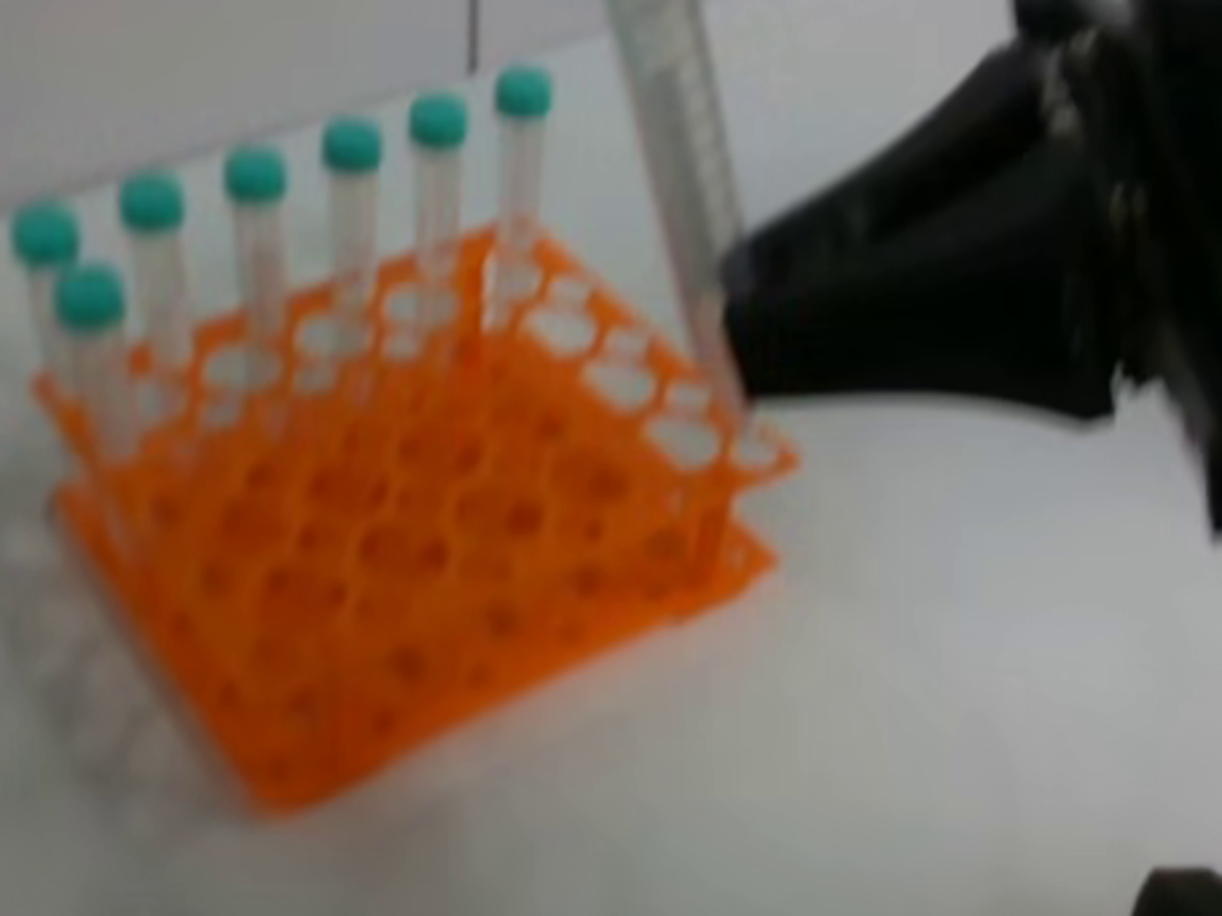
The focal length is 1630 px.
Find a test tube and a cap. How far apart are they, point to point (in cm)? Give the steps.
Test tube: pixel (347, 141), depth ≈ 56.0 cm
Cap: pixel (44, 232), depth ≈ 48.3 cm
Difference across the image ≈ 9.6 cm
Depth difference = 56.0 - 48.3 = 7.7 cm
Distance = √(difference across the image² + depth difference²) = √(9.6² + 7.7²) = 12.3 cm
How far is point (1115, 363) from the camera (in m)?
0.32
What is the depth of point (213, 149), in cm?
75.7
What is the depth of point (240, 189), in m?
0.54
